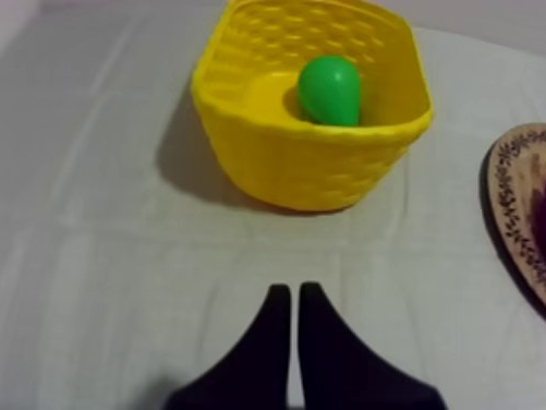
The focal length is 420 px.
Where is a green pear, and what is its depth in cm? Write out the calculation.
Position in the image: (329, 91)
Edges: (296, 91), (359, 91)
Size in pixels = 359 - 296 = 63 px
Real size ≈ 6.3 cm
Depth = focal length × real size / size in pixels = 420 × 6.3 / 63 = 42.0 cm
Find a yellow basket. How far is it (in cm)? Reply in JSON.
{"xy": [294, 164], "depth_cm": 31.7}
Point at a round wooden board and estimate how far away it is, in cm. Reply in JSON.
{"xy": [518, 245], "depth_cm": 36.9}
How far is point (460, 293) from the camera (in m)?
0.339
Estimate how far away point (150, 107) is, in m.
0.450
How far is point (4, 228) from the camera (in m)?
0.335
